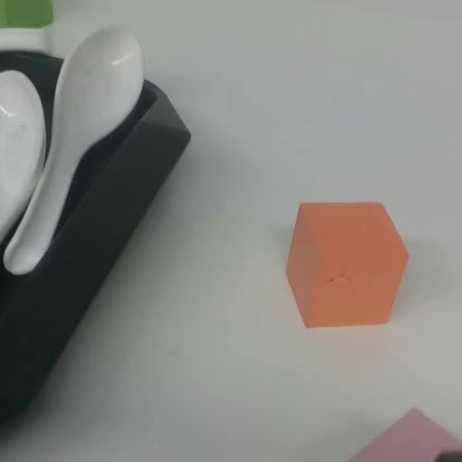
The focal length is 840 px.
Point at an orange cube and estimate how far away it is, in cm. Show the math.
Position in the image: (349, 256)
Endpoints: (347, 203), (347, 325)
Span in the image = 325 - 203 = 122 px
True span: about 4.6 cm
Distance = focal length * true span / span in the image = 840 * 4.6 / 122 = 31.7 cm
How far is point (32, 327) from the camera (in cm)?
27.3
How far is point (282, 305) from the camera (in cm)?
33.2
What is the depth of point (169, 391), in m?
0.296
